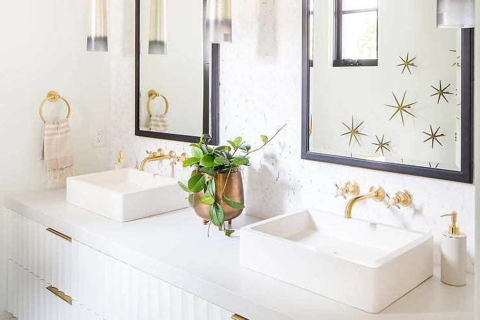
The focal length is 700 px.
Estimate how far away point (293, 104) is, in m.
2.441
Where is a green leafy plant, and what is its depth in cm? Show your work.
Location: (217, 166)
Edges: (209, 227), (236, 137)
Size in pixels = sqrt((236 - 209)^2 + (227 - 137)^2) = 94 px
Real size ≈ 31.8 cm
Depth = focal length * real size / size in pixels = 700 * 31.8 / 94 = 236.8 cm
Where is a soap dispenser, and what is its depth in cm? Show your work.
Location: (453, 254)
Edges: (452, 212), (454, 285)
Size in pixels = sqrt((454 - 452)^2 + (285 - 212)^2) = 73 px
Real size ≈ 20.4 cm
Depth = focal length * real size / size in pixels = 700 * 20.4 / 73 = 195.6 cm
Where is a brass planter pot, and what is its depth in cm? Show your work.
Location: (229, 193)
Edges: (200, 217), (241, 180)
Size in pixels = sqrt((241 - 200)^2 + (217 - 180)^2) = 55 px
Real size ≈ 18.9 cm
Depth = focal length * real size / size in pixels = 700 * 18.9 / 55 = 240.5 cm
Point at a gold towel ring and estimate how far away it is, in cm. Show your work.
Location: (53, 98)
Edges: (38, 110), (66, 100)
Size in pixels = sqrt((66 - 38)^2 + (110 - 100)^2) = 30 px
Real size ≈ 12.5 cm
Depth = focal length * real size / size in pixels = 700 * 12.5 / 30 = 291.7 cm
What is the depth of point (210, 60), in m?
2.689
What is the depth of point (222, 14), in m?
2.459
